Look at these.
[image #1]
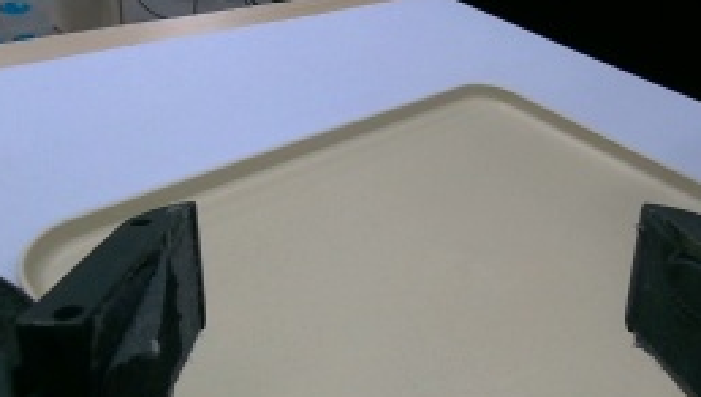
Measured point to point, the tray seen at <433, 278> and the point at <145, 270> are 0.246 metres apart.
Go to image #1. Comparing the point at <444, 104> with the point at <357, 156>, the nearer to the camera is the point at <357, 156>.
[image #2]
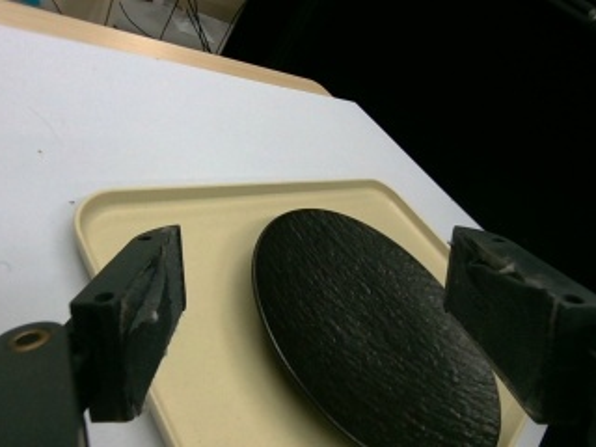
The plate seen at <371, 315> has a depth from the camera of 0.301 metres.
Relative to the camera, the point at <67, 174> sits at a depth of 0.251 metres.
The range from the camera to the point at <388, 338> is 0.292 metres.
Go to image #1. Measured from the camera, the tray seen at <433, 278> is 0.306 metres away.
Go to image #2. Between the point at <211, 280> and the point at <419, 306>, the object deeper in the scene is the point at <419, 306>.
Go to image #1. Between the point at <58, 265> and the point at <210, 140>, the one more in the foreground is the point at <58, 265>.
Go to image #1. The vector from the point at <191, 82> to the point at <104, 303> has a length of 0.406 metres.
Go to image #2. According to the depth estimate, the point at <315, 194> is 0.406 metres from the camera.
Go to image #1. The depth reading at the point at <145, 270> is 0.072 metres.
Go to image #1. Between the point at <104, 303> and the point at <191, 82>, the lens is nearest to the point at <104, 303>.
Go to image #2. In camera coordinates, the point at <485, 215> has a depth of 0.964 metres.
